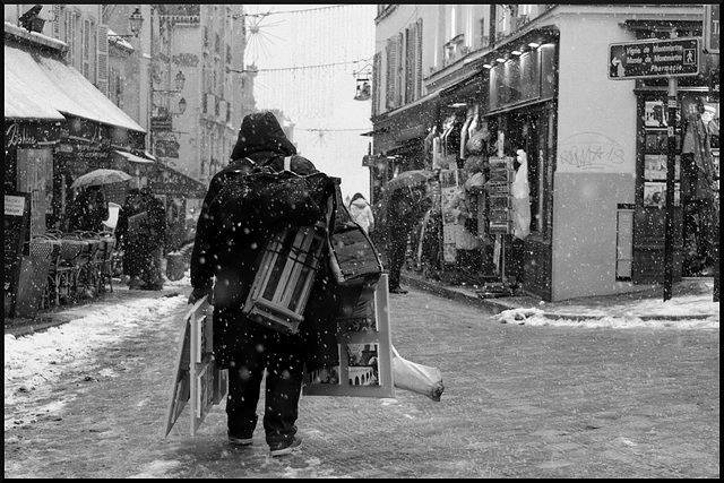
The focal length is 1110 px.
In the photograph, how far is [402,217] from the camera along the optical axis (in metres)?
19.2

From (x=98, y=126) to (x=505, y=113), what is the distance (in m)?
6.62

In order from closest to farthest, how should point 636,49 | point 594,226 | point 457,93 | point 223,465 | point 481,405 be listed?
point 223,465 → point 481,405 → point 636,49 → point 594,226 → point 457,93

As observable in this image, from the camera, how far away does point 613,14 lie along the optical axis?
51.2 ft

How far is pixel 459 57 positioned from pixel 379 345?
1972 cm

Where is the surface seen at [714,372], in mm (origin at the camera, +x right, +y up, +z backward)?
(2744, -1022, -8656)

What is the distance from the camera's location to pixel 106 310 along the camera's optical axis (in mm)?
14414

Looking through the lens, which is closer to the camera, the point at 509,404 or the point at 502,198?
the point at 509,404

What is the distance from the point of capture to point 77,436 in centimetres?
641

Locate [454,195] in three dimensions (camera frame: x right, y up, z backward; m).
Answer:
(1.60, 0.80, -19.28)

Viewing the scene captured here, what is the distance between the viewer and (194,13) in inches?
2235

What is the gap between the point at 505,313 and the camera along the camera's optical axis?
13695mm

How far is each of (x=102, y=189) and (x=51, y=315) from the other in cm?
673

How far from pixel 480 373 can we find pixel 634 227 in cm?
760

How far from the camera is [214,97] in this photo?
198 ft

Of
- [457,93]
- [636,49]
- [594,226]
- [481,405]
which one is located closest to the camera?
[481,405]

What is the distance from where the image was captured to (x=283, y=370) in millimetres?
5551

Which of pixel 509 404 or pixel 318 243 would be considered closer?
pixel 318 243

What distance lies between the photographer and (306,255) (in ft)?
17.7

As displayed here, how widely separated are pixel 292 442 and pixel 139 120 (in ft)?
104

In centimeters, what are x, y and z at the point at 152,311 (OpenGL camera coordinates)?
(-284, -95, -1506)

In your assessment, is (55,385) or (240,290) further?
(55,385)

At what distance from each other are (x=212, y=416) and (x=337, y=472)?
1.84m
